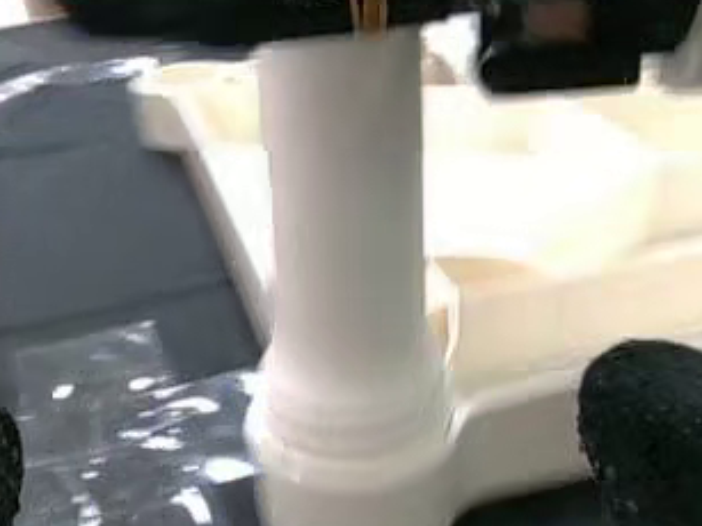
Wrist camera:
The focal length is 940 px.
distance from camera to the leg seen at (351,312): 23cm
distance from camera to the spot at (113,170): 54cm
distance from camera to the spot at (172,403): 34cm
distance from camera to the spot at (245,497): 29cm
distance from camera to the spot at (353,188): 21cm
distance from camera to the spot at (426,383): 25cm
